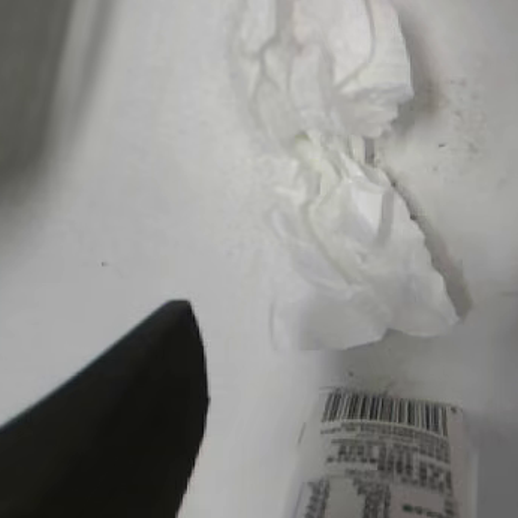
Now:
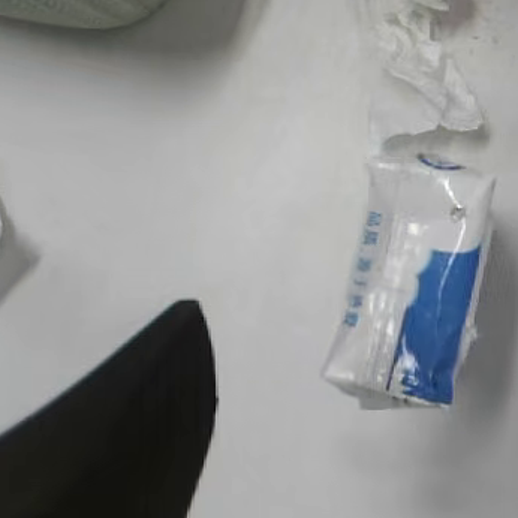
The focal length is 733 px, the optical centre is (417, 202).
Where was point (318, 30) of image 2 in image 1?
[181, 144]
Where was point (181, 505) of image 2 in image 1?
on the gripper
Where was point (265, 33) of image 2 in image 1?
[94, 153]
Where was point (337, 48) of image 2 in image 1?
[216, 173]
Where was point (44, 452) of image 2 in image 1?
on the gripper
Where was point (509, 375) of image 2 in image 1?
out of view
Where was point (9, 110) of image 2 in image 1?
out of view
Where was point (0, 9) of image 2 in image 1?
out of view
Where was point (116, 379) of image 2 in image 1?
on the gripper
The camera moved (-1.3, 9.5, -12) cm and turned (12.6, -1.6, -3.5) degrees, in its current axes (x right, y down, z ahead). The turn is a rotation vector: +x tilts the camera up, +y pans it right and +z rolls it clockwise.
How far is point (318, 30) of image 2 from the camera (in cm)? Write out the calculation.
Match in image 1: (181, 144)
Lens distortion: small
With the camera's turn undone = (181, 144) rotated by (-12.6, 1.6, 3.5) degrees = (201, 292)
Disparity in y = 292 − 30 = 262 px
Pixels from centre = 292 − 202 = 90 px
Depth = (focal length × move down − pixels from centre × move ahead) / disparity = (733 × 9.5 − 90 × (-12)) / 262 = (6963.5 − (-1080)) / 262 = 8043.5 / 262 = 30.7 cm
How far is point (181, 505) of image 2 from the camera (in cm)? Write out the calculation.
Match in image 1: it moves with the camera, so can't triangulate
Depth by eye ≈ 10.7 cm
